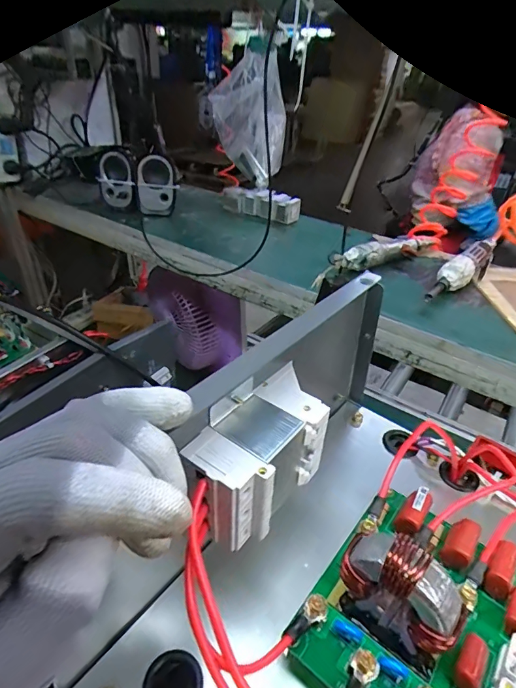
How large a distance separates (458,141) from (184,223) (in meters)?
1.05

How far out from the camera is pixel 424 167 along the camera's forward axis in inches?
61.24

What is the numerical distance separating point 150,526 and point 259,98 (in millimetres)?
917

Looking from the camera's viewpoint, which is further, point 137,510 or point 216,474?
point 216,474

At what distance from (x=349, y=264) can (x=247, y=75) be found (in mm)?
479

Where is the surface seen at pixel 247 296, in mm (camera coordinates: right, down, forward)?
(-18, -80, 715)

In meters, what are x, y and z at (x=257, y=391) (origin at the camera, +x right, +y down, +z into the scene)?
(-0.001, 0.028, 0.245)

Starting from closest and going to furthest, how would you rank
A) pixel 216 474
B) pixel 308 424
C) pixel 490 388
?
pixel 216 474 < pixel 308 424 < pixel 490 388

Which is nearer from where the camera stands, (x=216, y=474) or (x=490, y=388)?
(x=216, y=474)

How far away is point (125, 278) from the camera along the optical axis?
1463mm

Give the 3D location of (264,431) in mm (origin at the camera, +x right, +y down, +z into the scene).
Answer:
(4, 53, 253)

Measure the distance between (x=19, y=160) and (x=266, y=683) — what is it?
1.10 metres

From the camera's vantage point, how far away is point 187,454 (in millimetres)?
204

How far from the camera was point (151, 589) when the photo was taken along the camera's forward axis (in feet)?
0.81

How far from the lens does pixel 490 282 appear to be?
2.215 feet

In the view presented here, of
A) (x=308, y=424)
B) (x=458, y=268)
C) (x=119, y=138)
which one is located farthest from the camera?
(x=119, y=138)

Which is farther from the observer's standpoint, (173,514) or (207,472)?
(207,472)

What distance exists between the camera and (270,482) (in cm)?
20.1

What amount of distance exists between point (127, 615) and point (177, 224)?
0.77m

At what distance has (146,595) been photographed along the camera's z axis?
0.24 m

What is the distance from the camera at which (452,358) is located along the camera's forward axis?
547 mm

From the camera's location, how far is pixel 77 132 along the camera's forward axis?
948 mm

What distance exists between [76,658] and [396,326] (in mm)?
473
